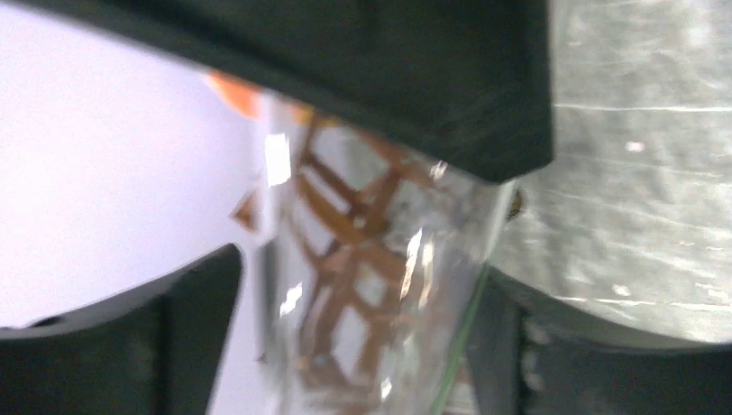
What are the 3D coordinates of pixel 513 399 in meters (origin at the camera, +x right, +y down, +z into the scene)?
(0.034, 0.045, 0.091)

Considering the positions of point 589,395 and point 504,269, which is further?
point 504,269

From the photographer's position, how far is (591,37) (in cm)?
30.6

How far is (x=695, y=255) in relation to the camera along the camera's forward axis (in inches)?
10.38

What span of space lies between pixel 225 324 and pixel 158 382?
0.143 feet

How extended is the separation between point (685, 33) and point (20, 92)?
734mm

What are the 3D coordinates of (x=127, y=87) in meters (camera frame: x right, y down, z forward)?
(-0.361, -0.182, 0.580)

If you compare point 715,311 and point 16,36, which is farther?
point 16,36

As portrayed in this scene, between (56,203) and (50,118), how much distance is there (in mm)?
120

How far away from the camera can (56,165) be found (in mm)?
530

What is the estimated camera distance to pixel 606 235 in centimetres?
31.4

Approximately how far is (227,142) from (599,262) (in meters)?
0.546

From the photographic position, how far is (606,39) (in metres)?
0.297

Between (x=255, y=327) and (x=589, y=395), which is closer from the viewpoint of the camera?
(x=589, y=395)

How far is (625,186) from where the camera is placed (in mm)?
297

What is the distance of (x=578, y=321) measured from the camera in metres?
0.081

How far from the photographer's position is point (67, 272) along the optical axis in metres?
0.520
